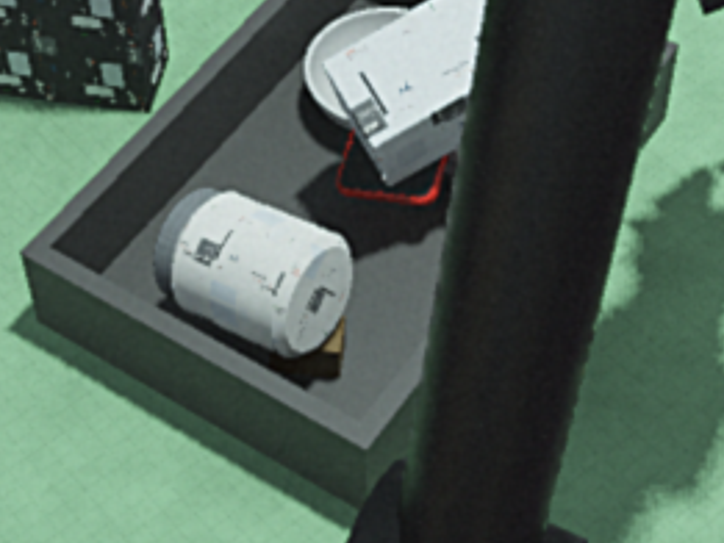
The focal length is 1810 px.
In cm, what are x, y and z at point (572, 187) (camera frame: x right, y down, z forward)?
(7.7, -3.1, 67.1)

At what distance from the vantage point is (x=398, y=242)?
1.214 m

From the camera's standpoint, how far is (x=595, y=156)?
66.4 cm

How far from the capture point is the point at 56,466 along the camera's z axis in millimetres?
1113

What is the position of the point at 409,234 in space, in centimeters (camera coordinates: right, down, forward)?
(3.1, -2.5, 121.8)

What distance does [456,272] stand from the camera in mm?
722

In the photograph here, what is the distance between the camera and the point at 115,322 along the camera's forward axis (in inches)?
43.72

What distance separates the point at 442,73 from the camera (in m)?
1.124

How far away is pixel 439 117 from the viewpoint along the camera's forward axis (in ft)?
3.706

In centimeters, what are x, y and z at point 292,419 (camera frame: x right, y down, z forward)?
(-4.1, 8.7, 106.1)

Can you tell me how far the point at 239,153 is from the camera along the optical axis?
1263 mm

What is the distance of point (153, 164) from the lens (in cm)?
119.3
